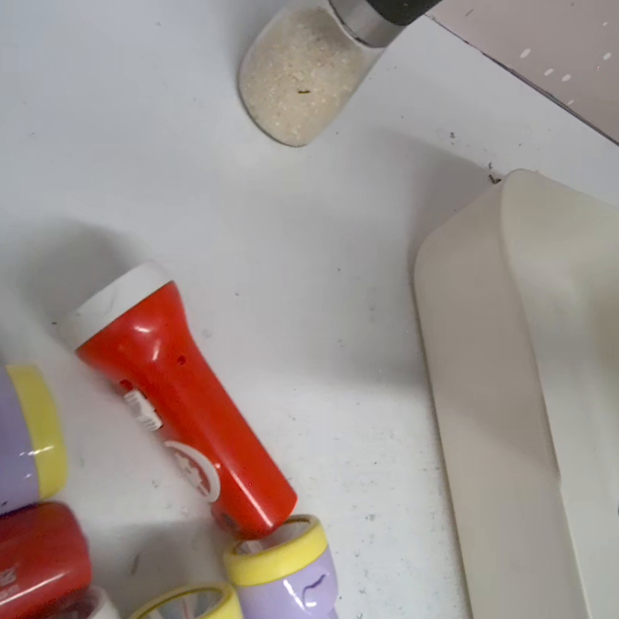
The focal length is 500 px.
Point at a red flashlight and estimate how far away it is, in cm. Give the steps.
Location: (126, 331)
Edge pixels: (102, 290), (289, 515)
Size in the image = √((289 - 102)² + (515 - 290)²) = 293 px
True size ≈ 11.4 cm
Distance from the camera = focal length · true size / size in the image = 500 · 11.4 / 293 = 19.5 cm
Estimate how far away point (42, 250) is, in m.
0.220
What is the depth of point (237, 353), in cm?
26.2
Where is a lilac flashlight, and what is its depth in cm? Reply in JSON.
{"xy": [281, 568], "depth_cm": 19.9}
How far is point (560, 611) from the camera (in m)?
0.248
